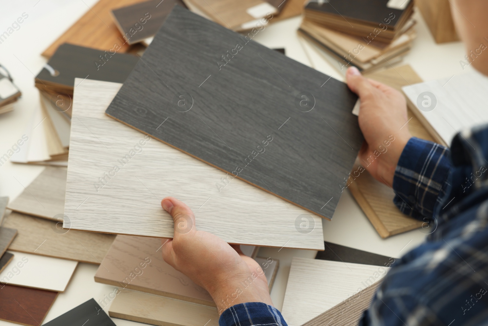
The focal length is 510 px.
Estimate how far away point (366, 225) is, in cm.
63.0
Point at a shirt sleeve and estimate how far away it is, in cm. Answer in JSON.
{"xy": [421, 178], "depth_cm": 60.1}
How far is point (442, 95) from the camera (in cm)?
72.1
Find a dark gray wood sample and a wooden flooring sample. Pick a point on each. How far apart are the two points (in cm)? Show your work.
Dark gray wood sample: pixel (244, 111), depth ~ 61.7 cm
Wooden flooring sample: pixel (162, 180), depth ~ 56.6 cm
Difference across the image ~ 12.2 cm
Depth difference = 61.7 - 56.6 = 5.1 cm
Total distance = sqrt(difference across the image**2 + depth difference**2) = sqrt(12.2**2 + 5.1**2) = 13.2 cm
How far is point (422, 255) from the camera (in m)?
0.368
